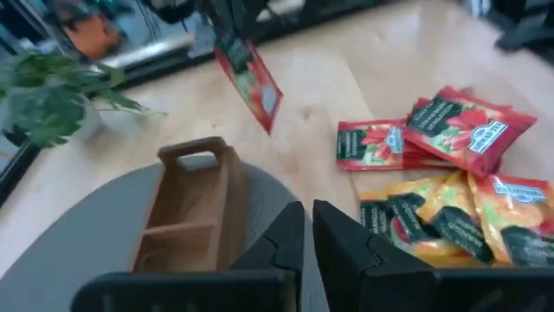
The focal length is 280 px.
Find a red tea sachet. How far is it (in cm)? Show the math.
Location: (460, 126)
Edge pixels: (415, 105), (507, 147)
Span in pixels = √((507 − 415)² + (147 − 105)²) = 101 px
Actual span ≈ 8.6 cm
Distance from the camera = focal length × actual span ÷ span in pixels = 280 × 8.6 ÷ 101 = 23.8 cm
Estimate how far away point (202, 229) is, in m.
0.22
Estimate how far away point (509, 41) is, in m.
0.32
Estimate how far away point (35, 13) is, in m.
3.19
